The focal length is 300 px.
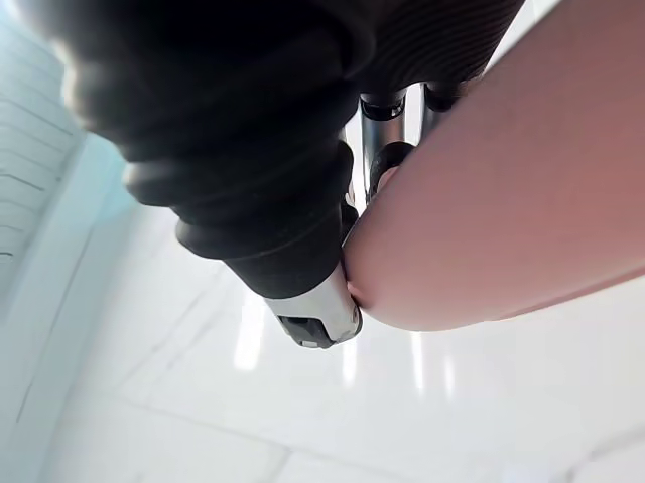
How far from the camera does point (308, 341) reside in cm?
10.5

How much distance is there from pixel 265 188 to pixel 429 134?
35mm

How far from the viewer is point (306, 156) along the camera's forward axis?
0.056 meters

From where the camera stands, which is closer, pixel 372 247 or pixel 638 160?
pixel 638 160

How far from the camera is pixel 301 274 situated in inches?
3.01

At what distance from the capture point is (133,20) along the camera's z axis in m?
0.037

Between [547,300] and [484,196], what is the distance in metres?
0.037

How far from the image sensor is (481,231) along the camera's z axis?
6.7cm

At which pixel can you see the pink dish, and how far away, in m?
(504, 201), 0.060 m

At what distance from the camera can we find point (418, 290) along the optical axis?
3.43 inches

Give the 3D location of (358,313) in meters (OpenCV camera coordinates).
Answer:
(0.015, 0.020, 0.105)

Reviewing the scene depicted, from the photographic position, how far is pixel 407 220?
7.4 cm

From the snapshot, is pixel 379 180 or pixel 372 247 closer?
pixel 372 247

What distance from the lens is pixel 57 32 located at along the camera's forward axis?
0.039 m

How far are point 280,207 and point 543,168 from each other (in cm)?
4.8

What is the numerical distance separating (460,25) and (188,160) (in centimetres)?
6.3

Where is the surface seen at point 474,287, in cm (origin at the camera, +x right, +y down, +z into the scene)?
(4.1, 0.8, 7.9)
